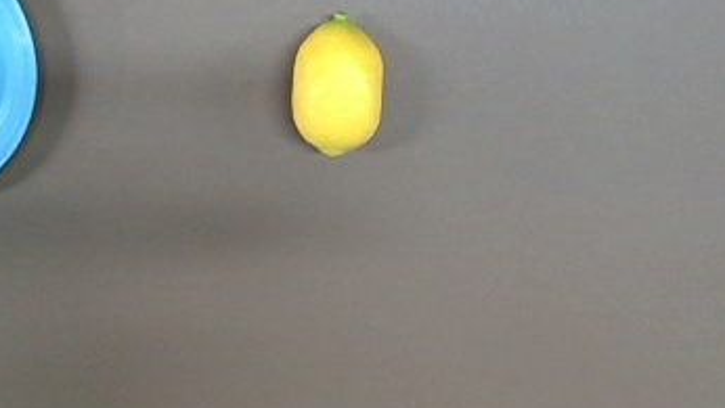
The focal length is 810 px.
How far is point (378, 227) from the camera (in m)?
0.600
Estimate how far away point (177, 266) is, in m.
0.609
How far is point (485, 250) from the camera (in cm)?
60.3
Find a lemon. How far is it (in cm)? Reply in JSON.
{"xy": [340, 68], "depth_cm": 50.9}
